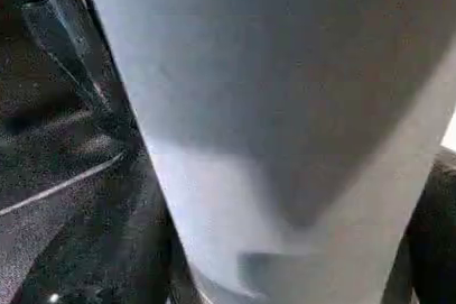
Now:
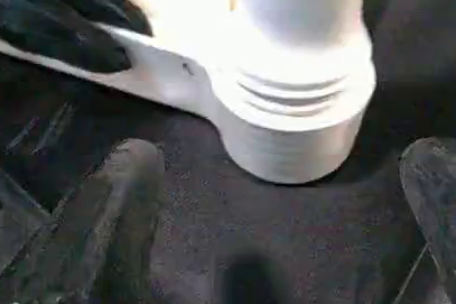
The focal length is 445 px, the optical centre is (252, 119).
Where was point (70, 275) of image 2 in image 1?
on the gripper
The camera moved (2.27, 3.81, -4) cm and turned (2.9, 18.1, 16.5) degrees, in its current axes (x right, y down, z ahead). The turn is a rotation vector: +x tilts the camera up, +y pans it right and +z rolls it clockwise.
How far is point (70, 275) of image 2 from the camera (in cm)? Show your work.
In image 1: it moves with the camera, so can't triangulate
Depth ≈ 5.8 cm
